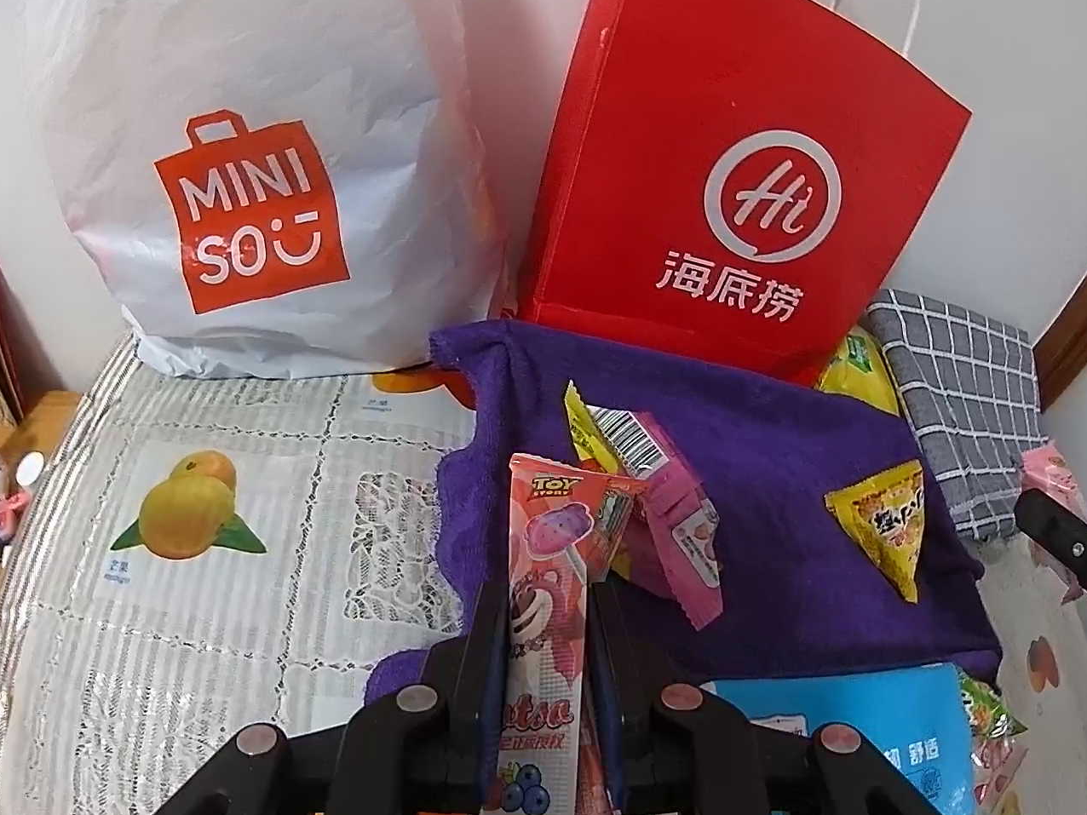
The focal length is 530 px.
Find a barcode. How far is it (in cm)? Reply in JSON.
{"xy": [641, 455], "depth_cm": 20.2}
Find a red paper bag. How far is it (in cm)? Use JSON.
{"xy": [745, 163], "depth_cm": 22.2}
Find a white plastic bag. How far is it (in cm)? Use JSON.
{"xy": [248, 78], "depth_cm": 13.7}
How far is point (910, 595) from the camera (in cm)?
26.6
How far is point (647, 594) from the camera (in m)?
0.241
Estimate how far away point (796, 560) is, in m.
0.278
